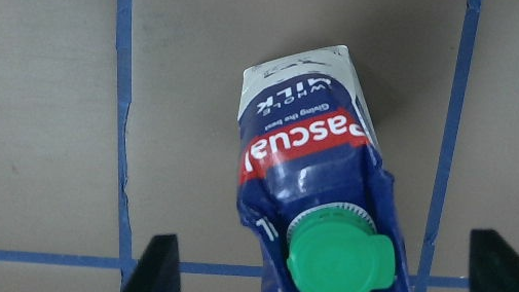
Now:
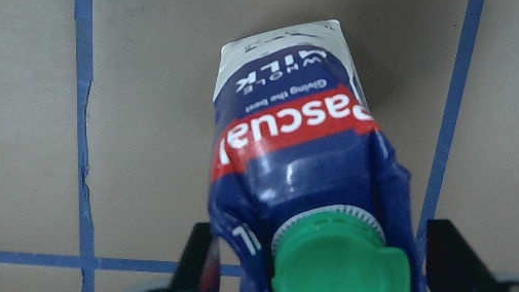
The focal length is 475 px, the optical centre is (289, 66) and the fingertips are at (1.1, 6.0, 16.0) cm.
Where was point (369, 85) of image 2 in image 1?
[377, 103]
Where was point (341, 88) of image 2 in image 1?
[340, 111]
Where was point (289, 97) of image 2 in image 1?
[299, 118]
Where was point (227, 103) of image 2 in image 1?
[250, 122]
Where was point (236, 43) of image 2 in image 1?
[256, 68]
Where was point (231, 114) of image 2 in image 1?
[254, 131]
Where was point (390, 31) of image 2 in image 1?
[393, 54]
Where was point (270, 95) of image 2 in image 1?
[284, 116]
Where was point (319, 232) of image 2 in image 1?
[323, 223]
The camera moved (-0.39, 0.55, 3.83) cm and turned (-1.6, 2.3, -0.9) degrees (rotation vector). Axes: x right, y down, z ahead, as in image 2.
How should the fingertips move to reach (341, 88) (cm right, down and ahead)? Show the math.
Same point in image 1: (340, 111)
Lens distortion: small
With the camera's turn undone = (340, 111) rotated by (1.6, -2.3, 0.9) degrees = (320, 98)
Disparity in x = 320 - 341 = -21 px
Pixels from centre = 320 - 289 = 31 px
Depth = (focal length * move right - pixels from centre * move ahead) / disparity = (475 * (-0.39) - 31 * 3.83) / (-21) = (-185.25 - 118.73) / (-21) = -303.98 / (-21) = 14.5 cm
Right of the camera = (x - centre x) * depth / focal length = (341 - 289) * 14.5 / 475 = 1.6 cm
Down from the camera = (y - centre y) * depth / focal length = (88 - 66) * 14.5 / 475 = 0.7 cm
Offset = (right, down, depth) - fingertips = (1.6, 0.7, 14.5) - (1.1, 6.0, 16.0) = (0.5, -5.3, -1.5) cm
If I closed now, would that point be between the fingertips? no
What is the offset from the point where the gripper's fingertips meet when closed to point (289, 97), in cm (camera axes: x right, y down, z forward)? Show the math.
Same point in image 1: (299, 118)
Lens distortion: small
With the camera's turn undone = (299, 118) rotated by (1.6, -2.3, 0.9) degrees = (279, 105)
Disparity in x = 279 - 289 = -10 px
Pixels from centre = 279 - 289 = -10 px
Depth = (focal length * move right - pixels from centre * move ahead) / disparity = (475 * (-0.39) - (-10) * 3.83) / (-10) = (-185.25 - (-38.3)) / (-10) = -146.95 / (-10) = 14.7 cm
Right of the camera = (x - centre x) * depth / focal length = (289 - 289) * 14.7 / 475 = 0.0 cm
Down from the camera = (y - centre y) * depth / focal length = (97 - 66) * 14.7 / 475 = 1.0 cm
Offset = (right, down, depth) - fingertips = (0.0, 1.0, 14.7) - (1.1, 6.0, 16.0) = (-1.1, -5.0, -1.3) cm
If I closed now, would that point be between the fingertips? no
